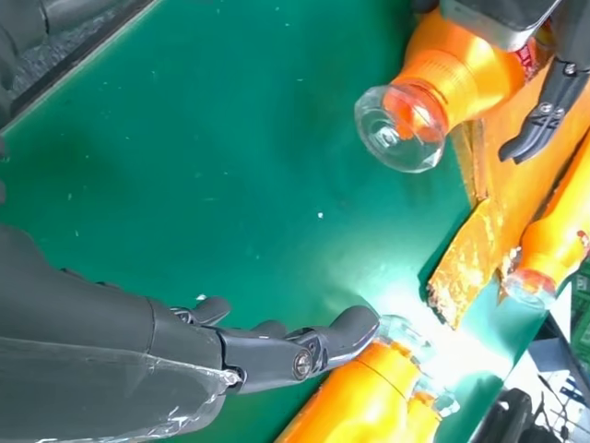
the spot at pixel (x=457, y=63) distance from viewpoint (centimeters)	24.6
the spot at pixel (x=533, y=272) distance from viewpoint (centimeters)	50.6
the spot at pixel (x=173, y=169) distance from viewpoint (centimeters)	20.4
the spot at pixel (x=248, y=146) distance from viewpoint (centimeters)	22.9
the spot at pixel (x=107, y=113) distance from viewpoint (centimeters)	17.6
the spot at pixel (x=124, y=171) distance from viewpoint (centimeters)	18.8
